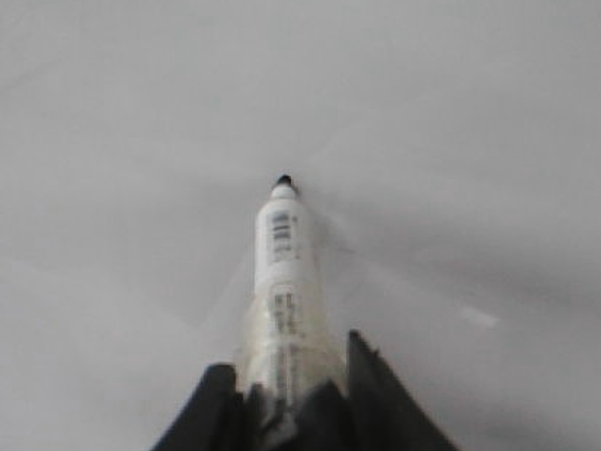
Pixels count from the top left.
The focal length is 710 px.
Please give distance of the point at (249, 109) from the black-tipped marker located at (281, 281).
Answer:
About 7.5 cm.
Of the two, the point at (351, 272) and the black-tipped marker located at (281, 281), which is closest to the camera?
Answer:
The black-tipped marker located at (281, 281).
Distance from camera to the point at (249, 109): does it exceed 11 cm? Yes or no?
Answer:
Yes.
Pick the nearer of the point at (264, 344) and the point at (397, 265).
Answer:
The point at (264, 344).
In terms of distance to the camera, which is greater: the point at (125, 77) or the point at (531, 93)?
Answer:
The point at (125, 77).
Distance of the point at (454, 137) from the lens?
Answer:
About 18.0 cm.
